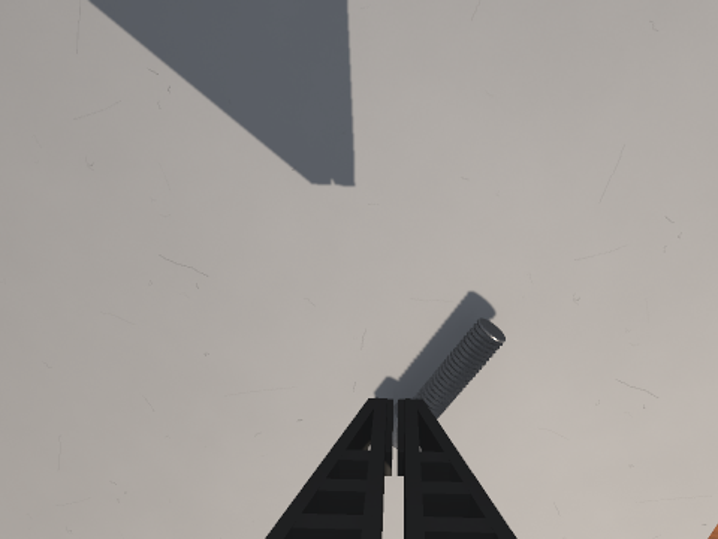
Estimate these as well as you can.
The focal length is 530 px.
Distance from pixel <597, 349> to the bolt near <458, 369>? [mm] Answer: 53
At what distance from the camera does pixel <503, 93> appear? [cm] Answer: 16.0
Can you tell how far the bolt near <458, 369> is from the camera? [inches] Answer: 7.1
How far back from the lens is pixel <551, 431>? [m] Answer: 0.202
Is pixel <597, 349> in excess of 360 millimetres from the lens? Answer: no
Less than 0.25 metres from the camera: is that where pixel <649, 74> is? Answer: yes
